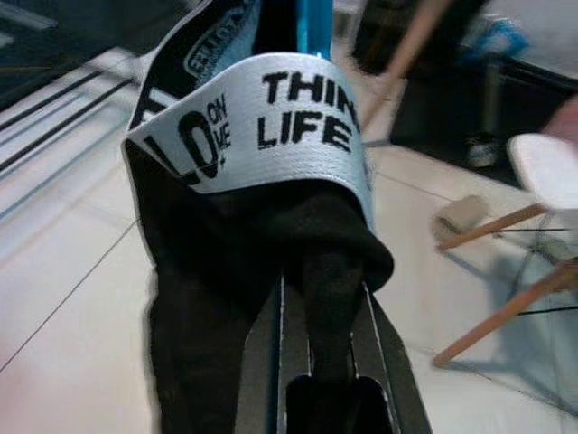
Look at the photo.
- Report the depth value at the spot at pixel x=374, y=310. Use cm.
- Estimated at 7.8 cm.
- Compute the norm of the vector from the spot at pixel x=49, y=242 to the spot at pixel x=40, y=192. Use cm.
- Estimated: 19.5 cm.
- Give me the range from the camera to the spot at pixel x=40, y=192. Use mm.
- About 1068 mm from the camera.
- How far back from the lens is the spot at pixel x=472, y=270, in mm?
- Depth: 1096 mm.
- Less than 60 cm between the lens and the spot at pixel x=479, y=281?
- no
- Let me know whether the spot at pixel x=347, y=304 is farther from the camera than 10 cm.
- no
